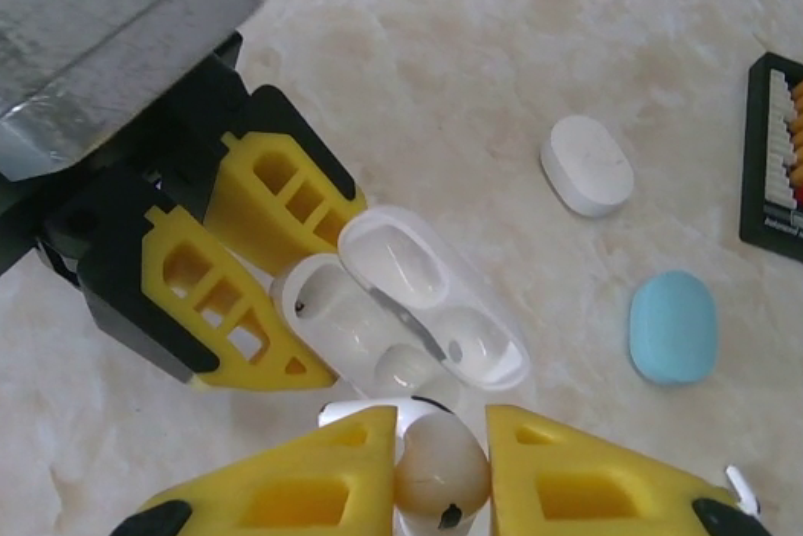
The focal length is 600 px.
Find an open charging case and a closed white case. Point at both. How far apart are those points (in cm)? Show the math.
Open charging case: pixel (405, 310), depth: about 14.7 cm
Closed white case: pixel (588, 164), depth: about 33.6 cm
Gap across the image: about 10.6 cm
Depth gap = 33.6 - 14.7 = 18.9 cm
Distance = sqrt(gap across the image^2 + depth gap^2) = sqrt(10.6^2 + 18.9^2) = 21.7 cm
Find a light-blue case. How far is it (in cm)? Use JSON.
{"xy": [672, 329], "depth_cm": 30.6}
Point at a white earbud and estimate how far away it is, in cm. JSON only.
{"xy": [438, 477], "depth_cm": 8.3}
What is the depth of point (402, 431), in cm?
8.9
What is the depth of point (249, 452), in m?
0.269
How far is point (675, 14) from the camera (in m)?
0.436
